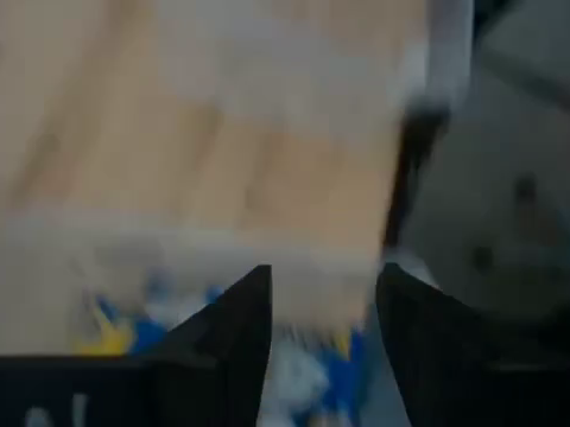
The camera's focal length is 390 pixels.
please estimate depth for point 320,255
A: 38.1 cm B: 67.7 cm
A: 38.1 cm
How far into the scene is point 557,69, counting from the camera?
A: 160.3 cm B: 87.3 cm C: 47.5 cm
A: 160.3 cm
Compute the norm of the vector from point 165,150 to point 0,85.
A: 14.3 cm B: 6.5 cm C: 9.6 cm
A: 14.3 cm
